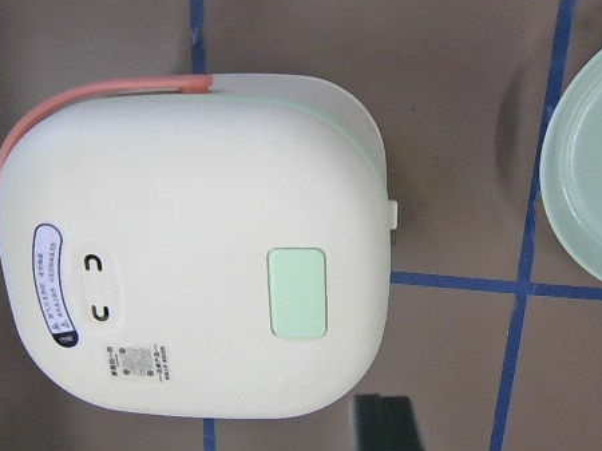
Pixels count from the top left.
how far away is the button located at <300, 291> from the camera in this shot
276 mm
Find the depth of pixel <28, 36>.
450 mm
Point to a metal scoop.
Metal scoop not found
